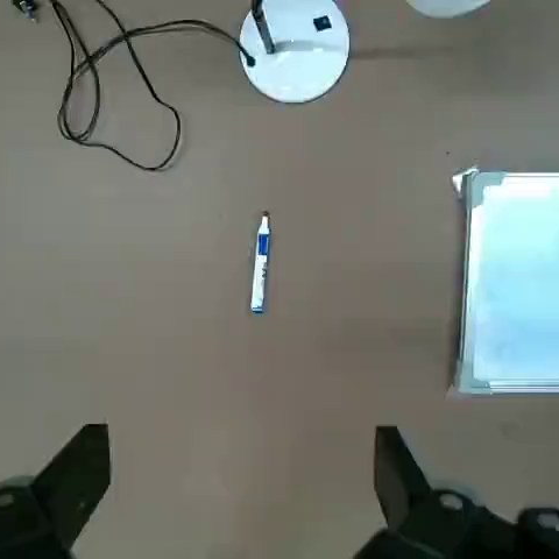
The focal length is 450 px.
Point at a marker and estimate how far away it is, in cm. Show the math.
Location: (264, 233)
Endpoints: (256, 312), (265, 211)
Span in pixels = sqrt((265 - 256)^2 + (312 - 211)^2) = 101 px
Physical span: about 13.6 cm
Distance = focal length * physical span / span in pixels = 450 * 13.6 / 101 = 60.6 cm
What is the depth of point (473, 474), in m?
0.641
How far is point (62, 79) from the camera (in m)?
0.592
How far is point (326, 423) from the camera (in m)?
0.638
